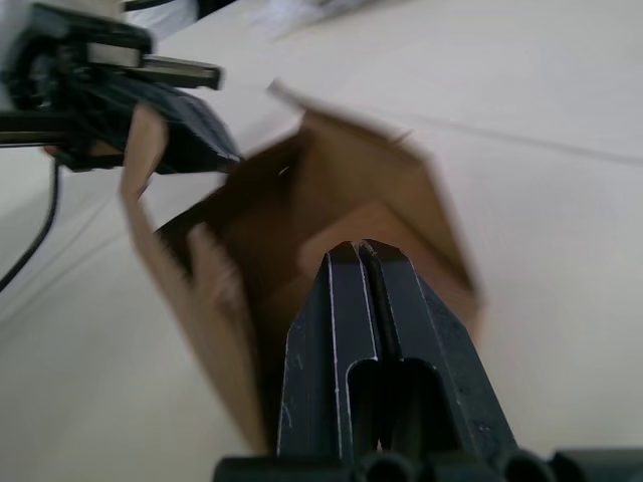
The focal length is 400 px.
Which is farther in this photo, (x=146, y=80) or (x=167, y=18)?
(x=167, y=18)

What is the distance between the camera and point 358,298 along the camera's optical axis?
69 mm

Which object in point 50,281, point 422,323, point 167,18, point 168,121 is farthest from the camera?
point 167,18

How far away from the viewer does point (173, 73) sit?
0.619 feet

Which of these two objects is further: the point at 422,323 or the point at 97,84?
the point at 97,84

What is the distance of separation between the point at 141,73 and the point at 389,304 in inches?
6.47

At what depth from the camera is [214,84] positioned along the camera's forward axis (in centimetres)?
20.5

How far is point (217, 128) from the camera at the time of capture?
6.04 inches

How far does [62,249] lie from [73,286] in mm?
42

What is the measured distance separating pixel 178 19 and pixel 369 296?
3.121 ft

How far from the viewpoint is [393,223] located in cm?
13.2

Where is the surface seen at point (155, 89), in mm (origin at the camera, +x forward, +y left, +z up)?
(157, 66, 60)

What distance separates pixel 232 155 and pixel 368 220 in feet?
0.176

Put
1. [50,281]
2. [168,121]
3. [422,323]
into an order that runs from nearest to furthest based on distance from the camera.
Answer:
[422,323], [168,121], [50,281]

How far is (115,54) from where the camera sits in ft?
0.530

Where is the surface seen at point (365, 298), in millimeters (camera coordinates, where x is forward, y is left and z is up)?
(69, -8, -10)

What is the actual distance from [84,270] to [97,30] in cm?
14.0

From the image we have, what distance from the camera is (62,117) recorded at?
15.6 cm

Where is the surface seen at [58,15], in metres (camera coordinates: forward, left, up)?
(0.149, 0.100, 0.086)

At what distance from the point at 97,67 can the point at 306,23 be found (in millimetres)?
407

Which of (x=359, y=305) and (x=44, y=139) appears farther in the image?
(x=44, y=139)

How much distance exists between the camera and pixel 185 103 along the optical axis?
0.156m

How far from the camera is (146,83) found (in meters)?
0.164
